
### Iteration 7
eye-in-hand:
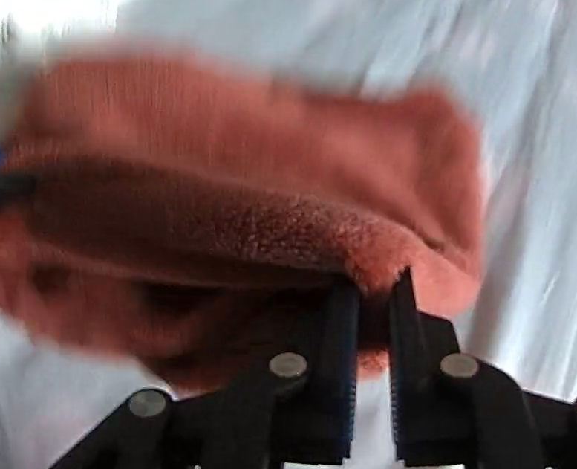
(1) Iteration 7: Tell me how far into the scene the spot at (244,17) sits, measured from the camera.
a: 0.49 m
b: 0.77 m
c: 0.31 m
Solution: a
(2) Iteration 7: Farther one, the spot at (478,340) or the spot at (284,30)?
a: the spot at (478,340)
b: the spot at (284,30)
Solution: b

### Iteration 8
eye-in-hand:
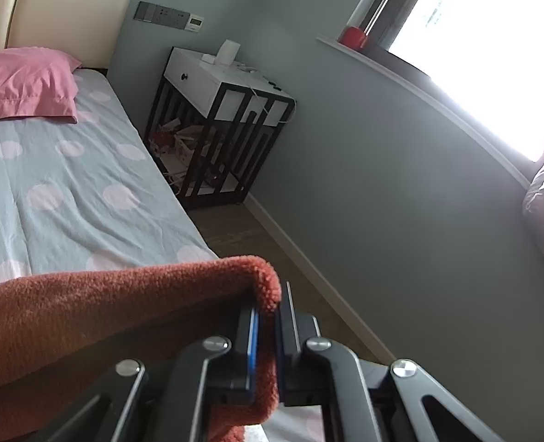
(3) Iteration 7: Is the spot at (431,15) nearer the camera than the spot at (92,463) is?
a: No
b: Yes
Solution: a
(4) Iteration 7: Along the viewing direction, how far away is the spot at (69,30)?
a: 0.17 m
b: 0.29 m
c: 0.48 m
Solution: c

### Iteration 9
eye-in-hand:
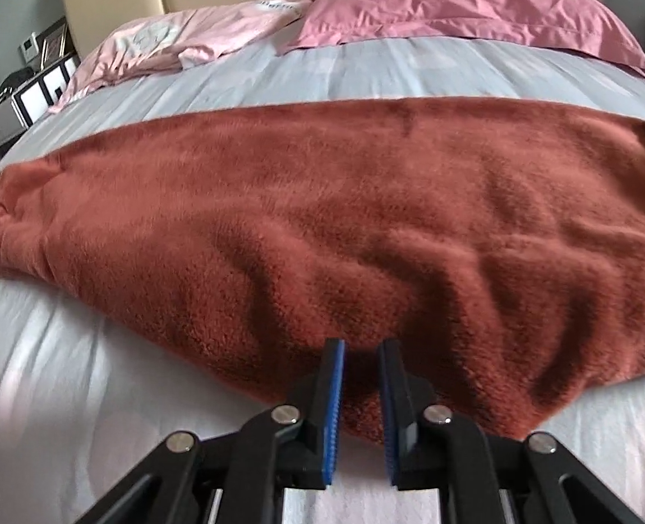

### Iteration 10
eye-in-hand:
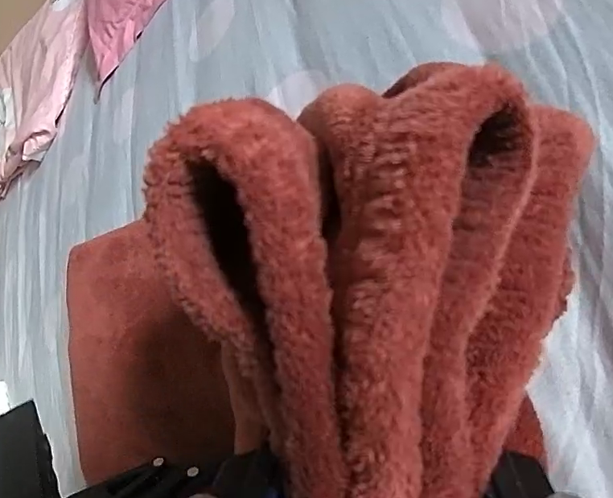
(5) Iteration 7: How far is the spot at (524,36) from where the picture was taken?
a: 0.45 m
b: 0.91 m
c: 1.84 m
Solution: a

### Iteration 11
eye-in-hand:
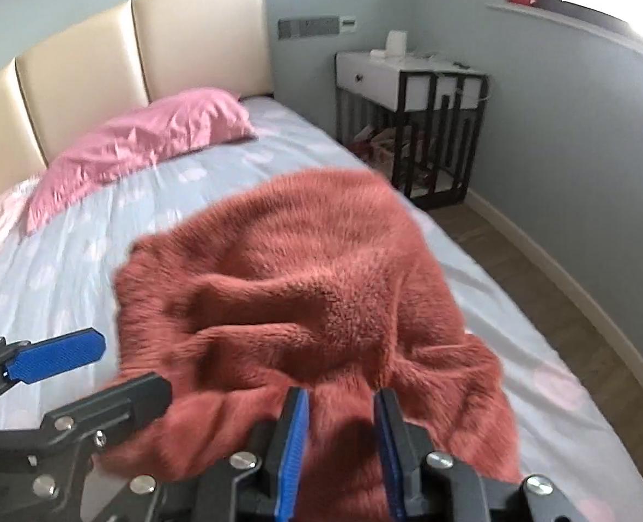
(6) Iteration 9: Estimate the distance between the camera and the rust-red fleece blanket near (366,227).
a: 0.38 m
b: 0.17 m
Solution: b
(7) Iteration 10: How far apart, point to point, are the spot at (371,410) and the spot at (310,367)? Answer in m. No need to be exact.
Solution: 0.01 m
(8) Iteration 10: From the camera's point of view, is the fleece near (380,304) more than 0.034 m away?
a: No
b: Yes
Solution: b
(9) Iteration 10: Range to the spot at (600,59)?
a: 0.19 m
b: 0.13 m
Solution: a
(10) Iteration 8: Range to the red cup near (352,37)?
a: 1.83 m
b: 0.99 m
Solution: b
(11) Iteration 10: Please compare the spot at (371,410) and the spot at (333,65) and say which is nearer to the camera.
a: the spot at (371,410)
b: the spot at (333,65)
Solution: a
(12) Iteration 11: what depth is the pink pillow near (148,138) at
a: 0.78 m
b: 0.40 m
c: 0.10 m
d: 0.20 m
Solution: a
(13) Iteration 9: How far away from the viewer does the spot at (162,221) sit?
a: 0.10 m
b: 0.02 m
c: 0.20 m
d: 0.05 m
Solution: c
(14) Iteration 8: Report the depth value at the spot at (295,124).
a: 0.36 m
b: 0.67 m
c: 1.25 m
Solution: c
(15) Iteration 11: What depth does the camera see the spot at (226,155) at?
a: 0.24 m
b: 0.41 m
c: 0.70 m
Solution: c
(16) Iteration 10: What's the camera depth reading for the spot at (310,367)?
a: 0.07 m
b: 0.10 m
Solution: a
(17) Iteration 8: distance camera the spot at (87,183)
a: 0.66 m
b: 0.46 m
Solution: b
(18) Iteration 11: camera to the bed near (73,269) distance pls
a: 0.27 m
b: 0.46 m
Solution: b
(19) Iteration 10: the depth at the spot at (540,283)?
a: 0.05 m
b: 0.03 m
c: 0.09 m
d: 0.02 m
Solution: c
